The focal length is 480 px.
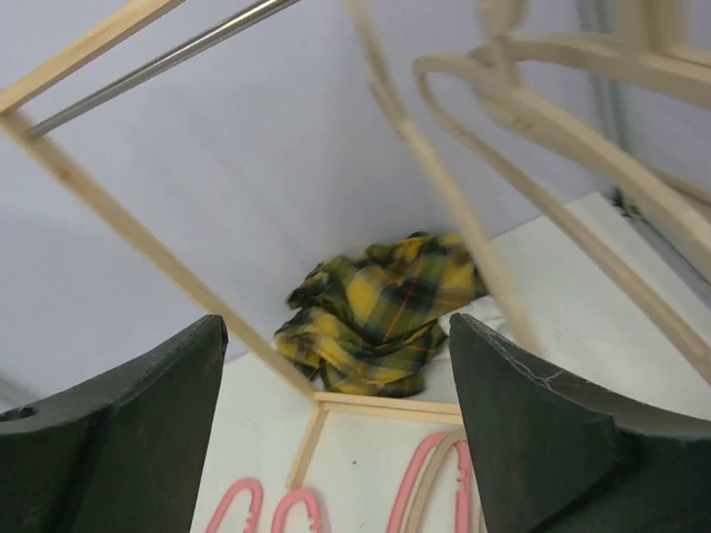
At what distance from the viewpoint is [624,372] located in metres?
0.593

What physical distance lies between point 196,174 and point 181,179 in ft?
0.079

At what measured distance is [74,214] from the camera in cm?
73.4

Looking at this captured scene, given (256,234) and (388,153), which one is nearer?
(388,153)

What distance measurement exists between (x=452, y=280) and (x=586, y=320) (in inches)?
7.33

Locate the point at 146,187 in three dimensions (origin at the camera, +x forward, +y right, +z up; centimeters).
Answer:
(72.1, -32.0, 12.1)

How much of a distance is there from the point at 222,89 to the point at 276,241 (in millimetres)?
262

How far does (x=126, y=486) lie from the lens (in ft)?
0.262

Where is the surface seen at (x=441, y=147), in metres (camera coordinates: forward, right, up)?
(0.730, 0.129, 0.180)

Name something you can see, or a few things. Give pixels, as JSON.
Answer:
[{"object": "tan hangers", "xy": [651, 211]}]

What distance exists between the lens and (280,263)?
841 millimetres

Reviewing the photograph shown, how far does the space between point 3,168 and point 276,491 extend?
24.56 inches

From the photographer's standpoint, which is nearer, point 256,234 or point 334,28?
point 334,28

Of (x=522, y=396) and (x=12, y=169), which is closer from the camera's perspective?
(x=522, y=396)

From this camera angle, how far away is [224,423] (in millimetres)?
875

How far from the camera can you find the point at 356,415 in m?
0.745

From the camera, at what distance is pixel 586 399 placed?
8.3cm

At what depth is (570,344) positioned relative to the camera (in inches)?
25.57
